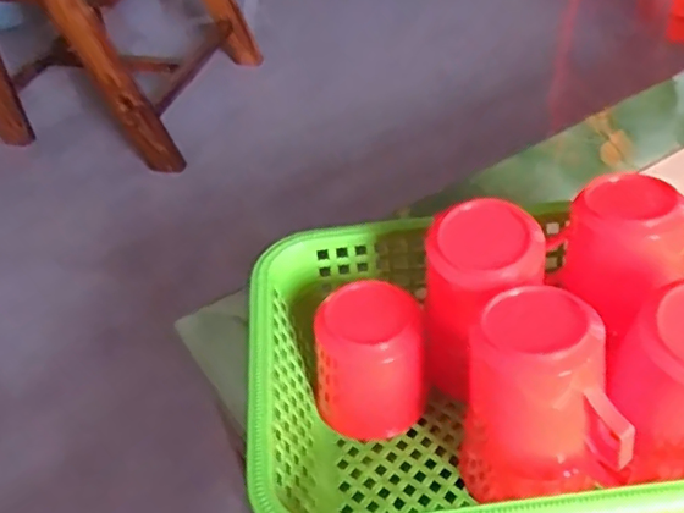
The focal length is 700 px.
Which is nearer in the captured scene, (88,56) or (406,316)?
(406,316)

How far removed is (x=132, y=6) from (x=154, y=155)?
1429 mm

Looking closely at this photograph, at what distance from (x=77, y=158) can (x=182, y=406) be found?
0.82 meters

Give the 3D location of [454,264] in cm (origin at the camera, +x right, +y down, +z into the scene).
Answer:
(6.2, 0.4, 38.1)

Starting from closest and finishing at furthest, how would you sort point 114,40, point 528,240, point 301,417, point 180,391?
1. point 528,240
2. point 301,417
3. point 180,391
4. point 114,40

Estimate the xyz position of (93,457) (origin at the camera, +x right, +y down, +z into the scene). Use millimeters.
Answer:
(-361, 292, 1031)

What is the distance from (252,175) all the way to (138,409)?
26.98 inches

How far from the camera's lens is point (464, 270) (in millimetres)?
379

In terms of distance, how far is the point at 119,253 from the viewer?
4.637 feet

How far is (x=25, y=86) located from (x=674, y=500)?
6.092 feet

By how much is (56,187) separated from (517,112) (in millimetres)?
1106

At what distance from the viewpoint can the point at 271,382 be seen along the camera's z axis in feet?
1.28

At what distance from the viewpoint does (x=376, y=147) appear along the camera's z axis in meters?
1.60

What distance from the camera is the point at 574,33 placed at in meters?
2.19

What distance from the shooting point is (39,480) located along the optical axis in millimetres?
1032

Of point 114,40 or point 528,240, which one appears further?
point 114,40

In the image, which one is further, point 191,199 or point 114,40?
point 114,40

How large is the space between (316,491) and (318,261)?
150 mm

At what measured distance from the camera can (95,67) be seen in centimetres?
151.4

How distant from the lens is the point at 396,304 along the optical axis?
1.357ft

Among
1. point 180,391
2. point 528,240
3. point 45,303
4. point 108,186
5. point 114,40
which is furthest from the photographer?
point 114,40

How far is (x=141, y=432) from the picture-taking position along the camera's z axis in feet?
3.37

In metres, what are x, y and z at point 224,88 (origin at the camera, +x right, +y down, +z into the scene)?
(-0.278, -0.397, 1.667)
